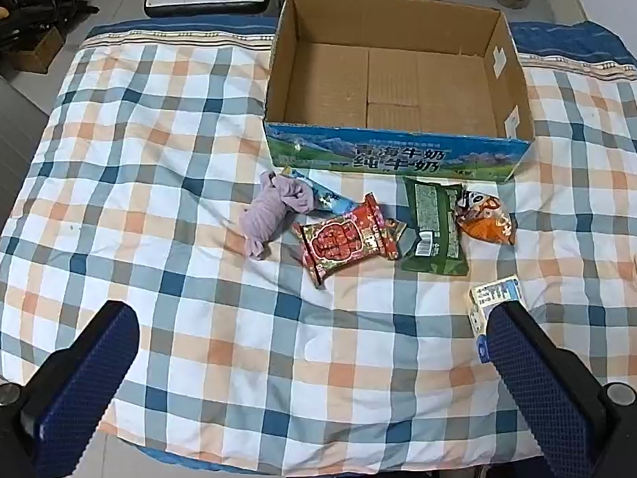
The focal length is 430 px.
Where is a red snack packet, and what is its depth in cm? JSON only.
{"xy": [351, 237], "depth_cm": 48.7}
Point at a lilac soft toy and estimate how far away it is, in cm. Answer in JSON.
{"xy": [281, 193], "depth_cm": 49.2}
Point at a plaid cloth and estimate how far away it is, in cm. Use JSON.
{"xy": [266, 371], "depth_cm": 43.5}
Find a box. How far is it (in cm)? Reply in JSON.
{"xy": [404, 87], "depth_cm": 62.5}
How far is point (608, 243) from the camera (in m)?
0.497
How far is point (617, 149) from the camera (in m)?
0.548
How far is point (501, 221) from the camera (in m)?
0.476
